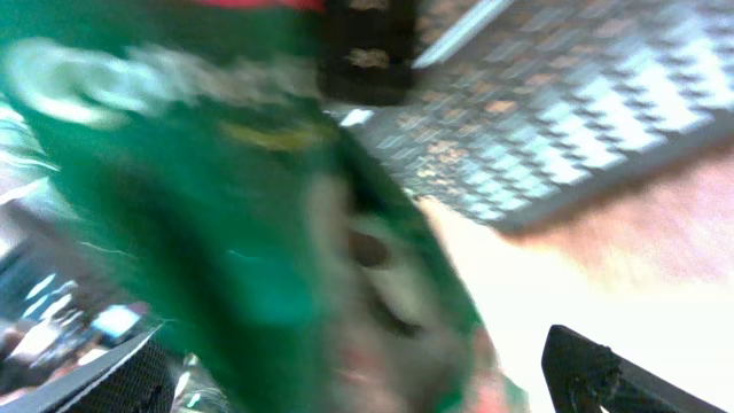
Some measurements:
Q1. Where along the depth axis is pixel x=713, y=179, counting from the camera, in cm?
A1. Somewhere near 34.0 centimeters.

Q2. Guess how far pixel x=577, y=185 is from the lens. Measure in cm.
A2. Roughly 44.0 centimeters from the viewpoint.

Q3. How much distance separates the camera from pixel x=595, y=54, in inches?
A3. 12.6 inches from the camera.

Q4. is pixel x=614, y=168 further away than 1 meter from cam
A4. no

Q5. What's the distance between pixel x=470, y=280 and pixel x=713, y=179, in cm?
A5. 27.4 centimeters or so.

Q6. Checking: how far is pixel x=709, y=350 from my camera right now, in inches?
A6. Close to 11.0 inches.

